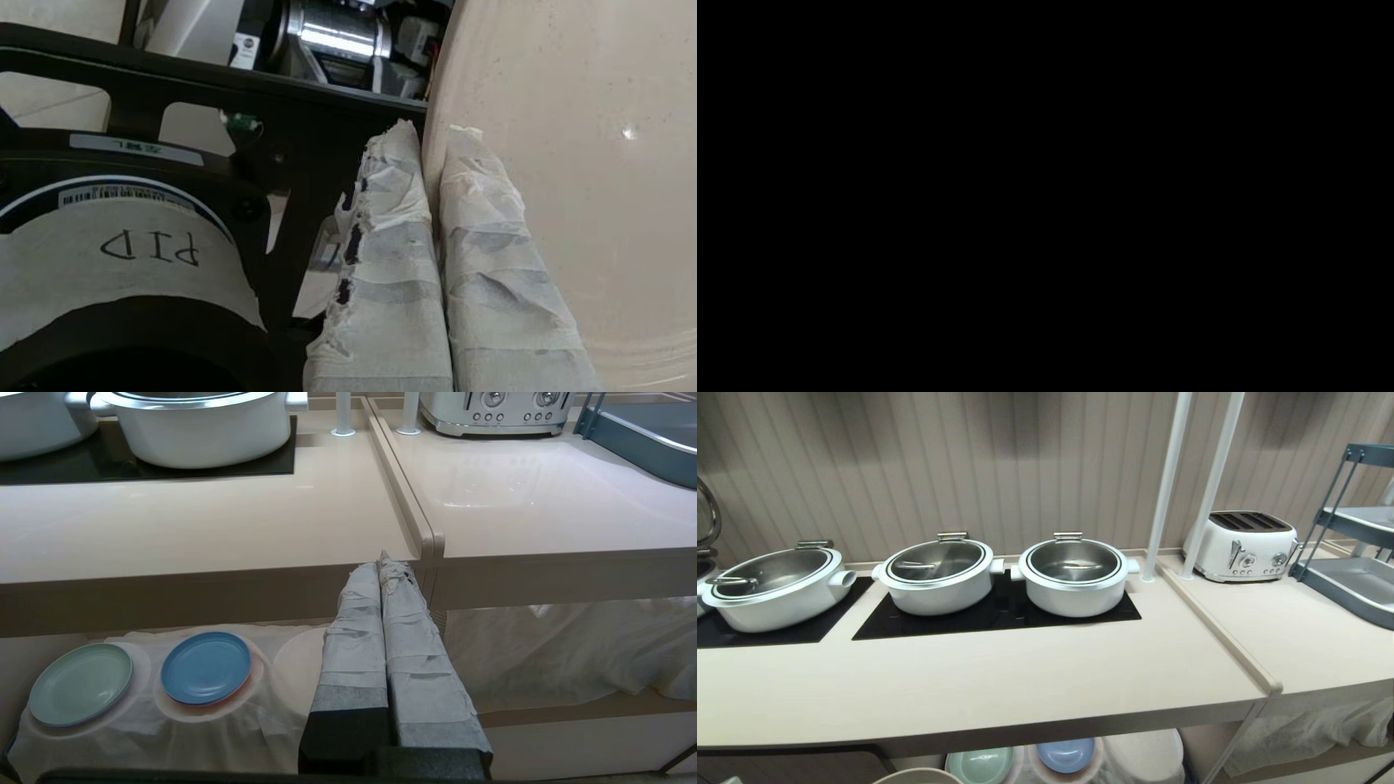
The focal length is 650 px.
Q1. Is the distance from the camera to the round black housing located at <85, 320> greater than the distance to the small printed label located at <108, 195>? Write 1 for yes and 0 for no.
A1. 0

Q2. Taking the spot at <18, 364> as the closer one, how much farther is the spot at <63, 215> (inches)?
A2. approx. 1.5 inches

Q3. Can you tell how far the spot at <40, 218> is from the camera (inches)?
A3. approx. 7.0 inches

Q4. How much distance separates the camera from the spot at <217, 246> (inches)?
A4. approx. 7.2 inches

